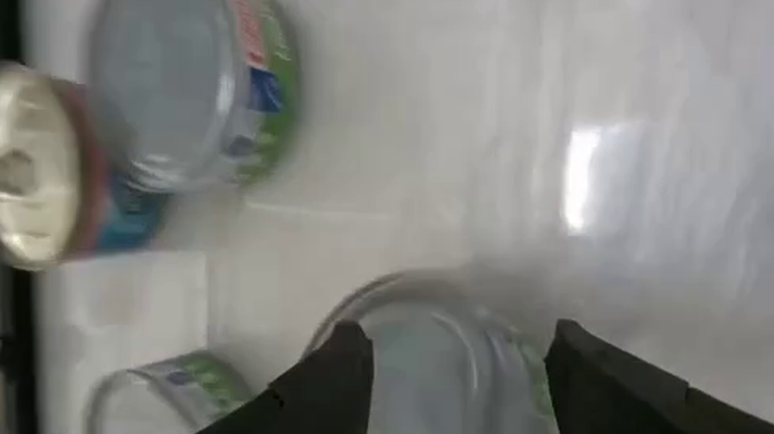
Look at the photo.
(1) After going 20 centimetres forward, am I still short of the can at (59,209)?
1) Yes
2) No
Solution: 2
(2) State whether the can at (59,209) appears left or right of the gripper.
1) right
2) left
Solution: 2
